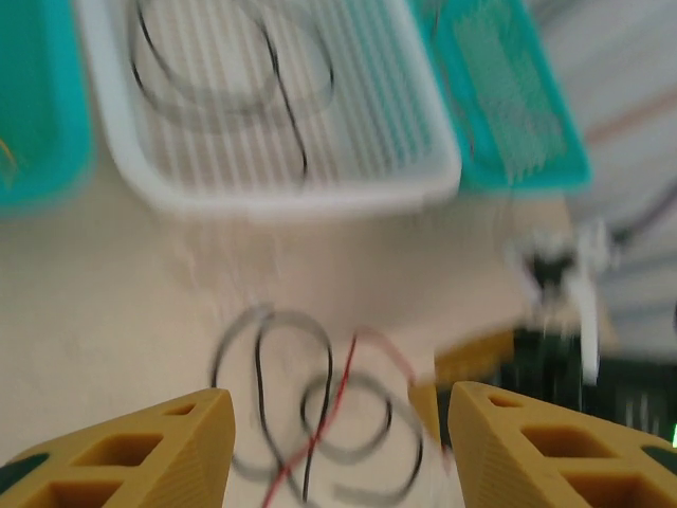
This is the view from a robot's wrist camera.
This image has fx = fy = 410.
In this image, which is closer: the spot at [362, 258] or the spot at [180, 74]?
The spot at [180, 74].
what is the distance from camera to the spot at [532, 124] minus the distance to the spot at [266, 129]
171 millimetres.
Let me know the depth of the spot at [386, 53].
379 millimetres.
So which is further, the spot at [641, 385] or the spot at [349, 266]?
The spot at [349, 266].
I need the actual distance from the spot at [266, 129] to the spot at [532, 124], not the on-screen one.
370 millimetres.
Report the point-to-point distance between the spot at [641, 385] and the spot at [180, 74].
376 millimetres.
